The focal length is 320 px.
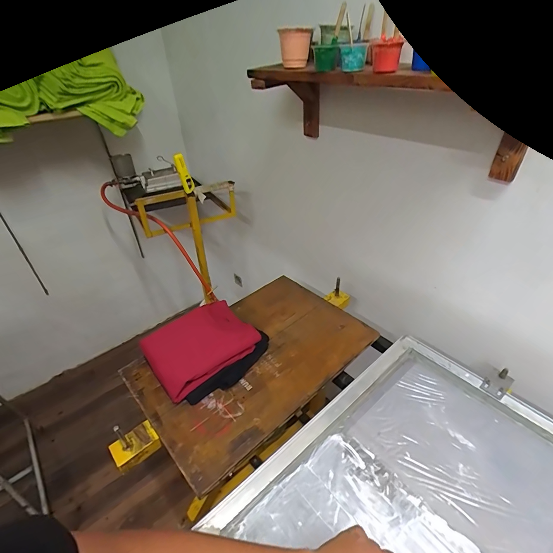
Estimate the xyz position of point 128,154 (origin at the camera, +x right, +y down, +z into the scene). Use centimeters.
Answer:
(-72.7, -59.7, 159.1)

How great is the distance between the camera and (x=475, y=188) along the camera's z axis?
32.49 inches

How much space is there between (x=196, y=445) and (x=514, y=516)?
60.4 centimetres

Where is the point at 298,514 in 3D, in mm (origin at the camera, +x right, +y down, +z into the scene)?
(40, 426, 581)

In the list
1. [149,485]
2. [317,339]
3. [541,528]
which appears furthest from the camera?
[149,485]

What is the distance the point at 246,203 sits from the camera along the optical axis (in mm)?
1625

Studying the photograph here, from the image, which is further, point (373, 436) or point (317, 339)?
point (317, 339)

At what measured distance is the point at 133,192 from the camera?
1.722 m

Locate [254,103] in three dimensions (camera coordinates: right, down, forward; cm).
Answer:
(-8.1, -64.6, 121.4)

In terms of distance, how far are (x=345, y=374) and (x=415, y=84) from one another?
2.197ft

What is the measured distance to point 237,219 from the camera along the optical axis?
1687 mm

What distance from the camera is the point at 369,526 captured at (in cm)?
56.2

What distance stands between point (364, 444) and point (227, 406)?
1.027 ft

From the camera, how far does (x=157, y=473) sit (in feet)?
4.791

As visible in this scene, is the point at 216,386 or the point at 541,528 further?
the point at 216,386

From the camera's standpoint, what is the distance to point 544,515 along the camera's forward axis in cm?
56.8

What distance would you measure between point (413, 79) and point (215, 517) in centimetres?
84.7

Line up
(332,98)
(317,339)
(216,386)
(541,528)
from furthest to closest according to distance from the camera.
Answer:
(332,98), (317,339), (216,386), (541,528)

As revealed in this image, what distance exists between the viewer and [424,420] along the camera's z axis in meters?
0.719

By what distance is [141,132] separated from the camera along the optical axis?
1557 millimetres

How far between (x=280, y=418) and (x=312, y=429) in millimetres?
88

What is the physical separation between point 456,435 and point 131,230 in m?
1.630

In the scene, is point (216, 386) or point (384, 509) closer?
point (384, 509)
